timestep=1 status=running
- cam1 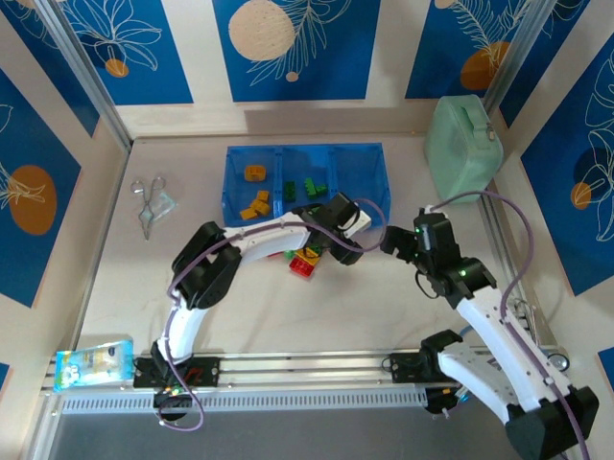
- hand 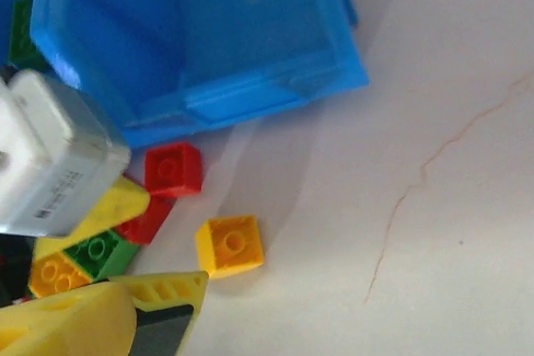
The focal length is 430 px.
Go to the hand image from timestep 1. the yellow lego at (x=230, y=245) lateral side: Left
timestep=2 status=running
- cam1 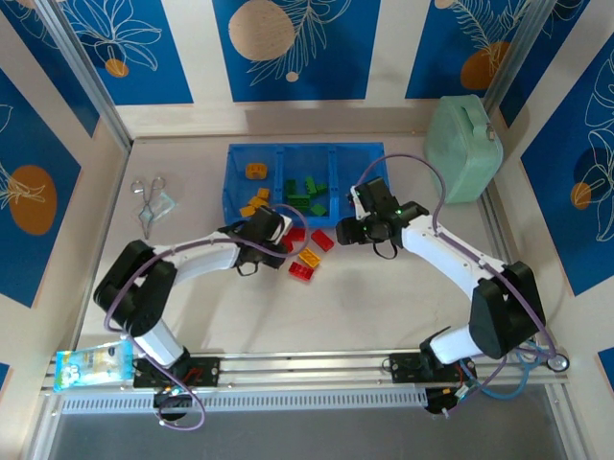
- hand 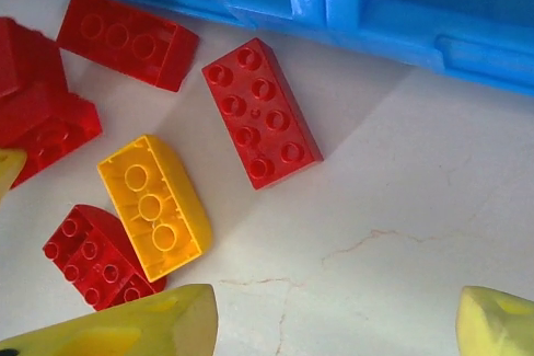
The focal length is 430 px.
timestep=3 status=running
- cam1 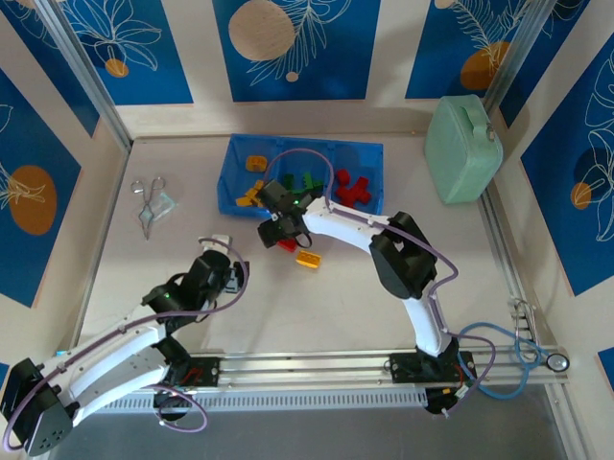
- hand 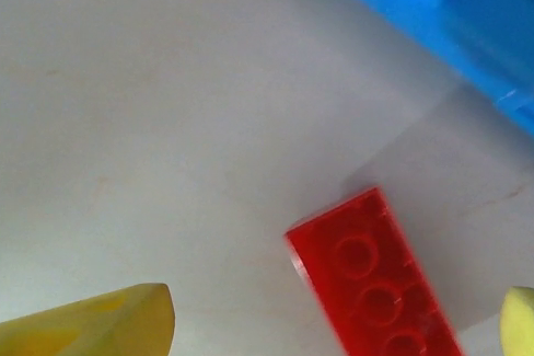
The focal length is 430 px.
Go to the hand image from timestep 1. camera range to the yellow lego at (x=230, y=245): 26.0 centimetres
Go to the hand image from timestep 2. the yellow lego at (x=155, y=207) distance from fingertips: 14.1 centimetres
